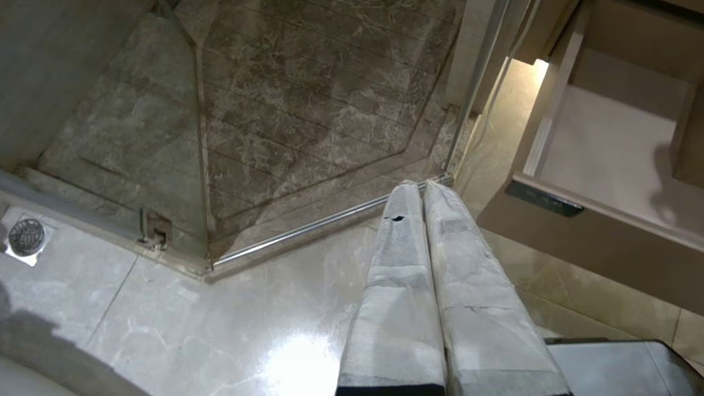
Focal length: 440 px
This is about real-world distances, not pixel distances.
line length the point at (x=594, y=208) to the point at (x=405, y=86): 63cm
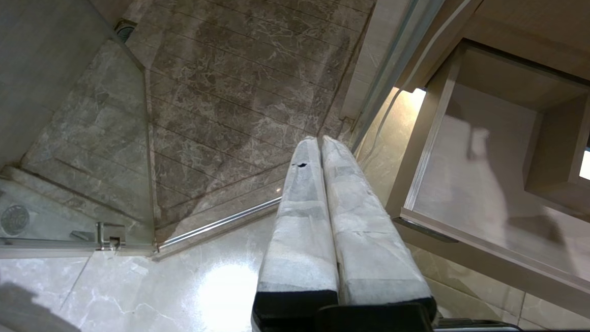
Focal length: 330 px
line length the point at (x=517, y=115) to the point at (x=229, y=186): 72cm
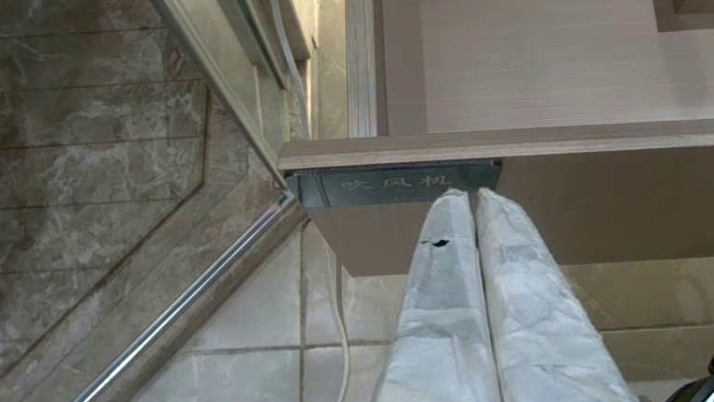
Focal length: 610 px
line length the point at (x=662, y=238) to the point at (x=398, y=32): 26cm
